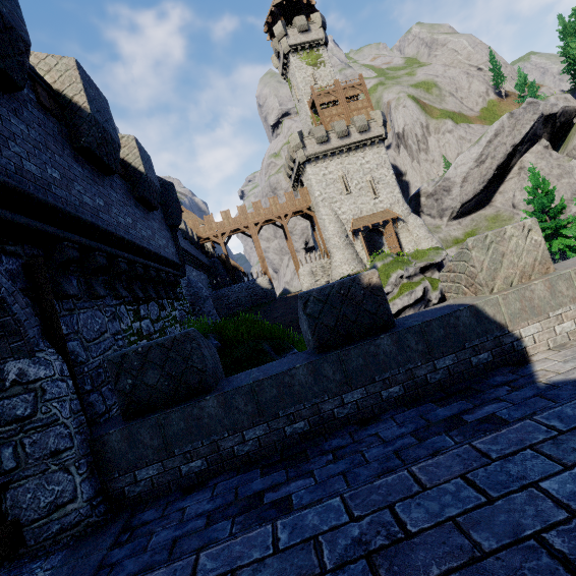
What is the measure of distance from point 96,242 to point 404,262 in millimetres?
23286

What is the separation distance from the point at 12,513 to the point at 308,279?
35.6 metres

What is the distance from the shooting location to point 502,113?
58.3 m

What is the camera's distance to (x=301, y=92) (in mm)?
40732

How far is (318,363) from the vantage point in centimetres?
480

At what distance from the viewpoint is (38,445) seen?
416cm

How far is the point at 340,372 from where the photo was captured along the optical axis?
483 cm

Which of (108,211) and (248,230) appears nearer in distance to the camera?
(108,211)

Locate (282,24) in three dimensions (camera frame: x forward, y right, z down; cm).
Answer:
(3973, -67, -3318)

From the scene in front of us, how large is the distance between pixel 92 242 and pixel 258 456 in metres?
4.62

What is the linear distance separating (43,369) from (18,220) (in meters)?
1.91

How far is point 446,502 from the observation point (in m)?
1.45

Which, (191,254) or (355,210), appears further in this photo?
(355,210)

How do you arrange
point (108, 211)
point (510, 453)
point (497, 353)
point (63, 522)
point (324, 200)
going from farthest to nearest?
point (324, 200)
point (108, 211)
point (497, 353)
point (63, 522)
point (510, 453)

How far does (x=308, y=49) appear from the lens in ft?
134

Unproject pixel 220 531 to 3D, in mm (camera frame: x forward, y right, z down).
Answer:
(3415, -683, 2464)

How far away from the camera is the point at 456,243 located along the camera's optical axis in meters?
40.3

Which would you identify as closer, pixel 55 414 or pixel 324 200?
pixel 55 414

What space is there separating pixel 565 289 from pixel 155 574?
6.36m

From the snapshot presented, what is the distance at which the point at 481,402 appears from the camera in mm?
4235

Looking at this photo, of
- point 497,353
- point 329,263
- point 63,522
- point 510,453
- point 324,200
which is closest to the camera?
point 510,453

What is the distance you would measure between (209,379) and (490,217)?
45925 mm

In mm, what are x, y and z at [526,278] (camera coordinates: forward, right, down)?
(5432, 4027, -174)
